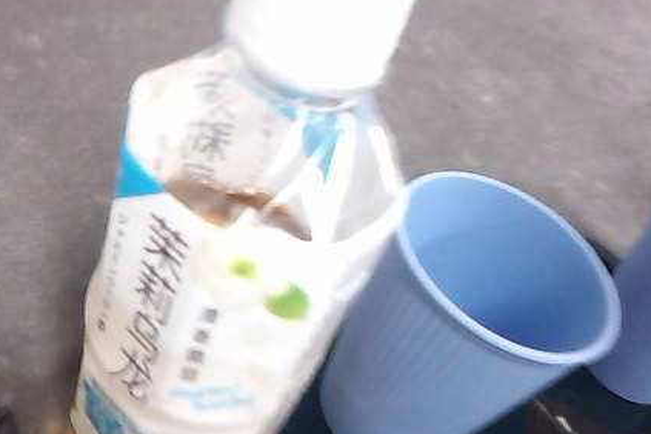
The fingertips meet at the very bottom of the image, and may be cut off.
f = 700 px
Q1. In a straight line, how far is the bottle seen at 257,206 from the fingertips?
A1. 4.0 cm.

